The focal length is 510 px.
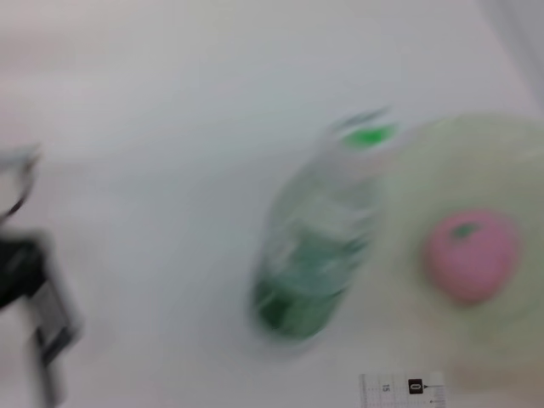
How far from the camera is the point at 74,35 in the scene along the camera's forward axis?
0.472m

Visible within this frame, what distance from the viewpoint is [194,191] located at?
1.294 feet

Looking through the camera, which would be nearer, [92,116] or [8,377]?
[8,377]

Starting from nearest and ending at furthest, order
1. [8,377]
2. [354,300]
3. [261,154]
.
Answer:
1. [8,377]
2. [354,300]
3. [261,154]

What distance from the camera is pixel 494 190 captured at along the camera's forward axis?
400mm

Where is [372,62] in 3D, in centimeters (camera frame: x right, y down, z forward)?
(9.1, -13.7, 49.7)

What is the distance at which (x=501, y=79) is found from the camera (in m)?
0.502

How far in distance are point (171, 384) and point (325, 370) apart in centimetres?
9.7

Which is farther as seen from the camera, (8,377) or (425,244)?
(425,244)

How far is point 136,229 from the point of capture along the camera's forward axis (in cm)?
37.1

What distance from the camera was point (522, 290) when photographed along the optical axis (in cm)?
37.8

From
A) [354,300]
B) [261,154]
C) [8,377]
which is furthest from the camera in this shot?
[261,154]

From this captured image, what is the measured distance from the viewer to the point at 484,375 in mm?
343

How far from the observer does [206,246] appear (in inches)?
14.55

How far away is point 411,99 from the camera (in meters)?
0.476

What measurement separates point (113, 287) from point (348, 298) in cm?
16.0

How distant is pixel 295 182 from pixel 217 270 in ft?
0.327

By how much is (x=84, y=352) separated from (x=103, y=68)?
0.826ft

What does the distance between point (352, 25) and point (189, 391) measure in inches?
15.06

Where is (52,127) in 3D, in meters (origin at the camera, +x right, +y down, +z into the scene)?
(-0.179, -0.062, 0.412)

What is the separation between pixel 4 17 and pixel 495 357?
499 millimetres

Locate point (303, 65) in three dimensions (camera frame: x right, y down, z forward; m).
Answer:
(0.024, -0.132, 0.485)
